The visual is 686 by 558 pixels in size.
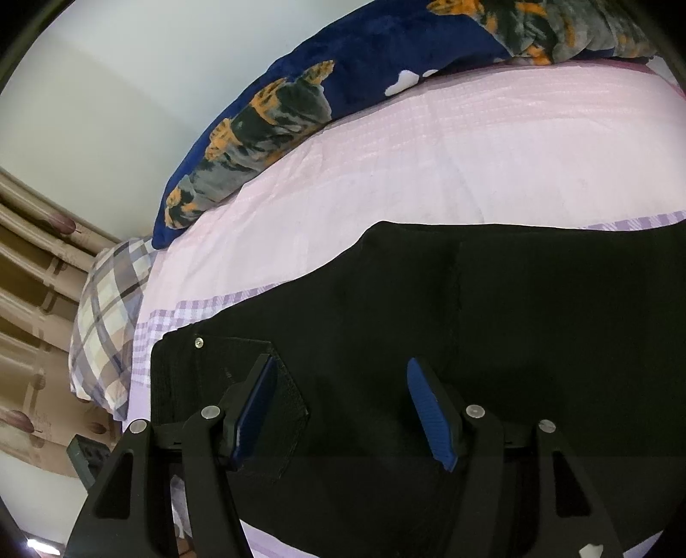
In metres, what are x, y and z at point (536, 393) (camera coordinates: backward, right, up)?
(-0.101, 0.100, -0.052)

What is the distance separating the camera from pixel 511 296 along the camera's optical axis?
0.12 m

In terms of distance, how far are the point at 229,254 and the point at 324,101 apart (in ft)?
0.76

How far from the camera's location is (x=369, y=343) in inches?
6.15

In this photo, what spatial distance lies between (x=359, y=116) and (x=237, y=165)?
0.19m

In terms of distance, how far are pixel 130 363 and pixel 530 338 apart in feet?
2.31

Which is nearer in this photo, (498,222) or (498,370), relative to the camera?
(498,370)

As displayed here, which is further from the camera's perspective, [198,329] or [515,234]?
[198,329]

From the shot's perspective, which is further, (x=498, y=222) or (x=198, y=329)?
(x=198, y=329)

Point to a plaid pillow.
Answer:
(112, 318)

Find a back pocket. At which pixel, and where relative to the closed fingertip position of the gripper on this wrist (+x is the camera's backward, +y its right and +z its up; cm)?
(283, 408), offset (-4.8, -4.3, -4.9)

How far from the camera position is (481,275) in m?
0.13

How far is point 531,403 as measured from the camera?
3.95 inches

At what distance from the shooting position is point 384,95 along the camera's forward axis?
25.5 centimetres

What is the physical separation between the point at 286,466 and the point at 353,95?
0.38 m

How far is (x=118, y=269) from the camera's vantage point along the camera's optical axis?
53.2 centimetres

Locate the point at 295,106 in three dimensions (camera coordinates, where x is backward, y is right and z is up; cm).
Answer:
(-26.7, -5.8, 22.9)

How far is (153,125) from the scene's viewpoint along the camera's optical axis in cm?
38.5

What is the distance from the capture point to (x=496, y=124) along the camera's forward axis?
0.18 m
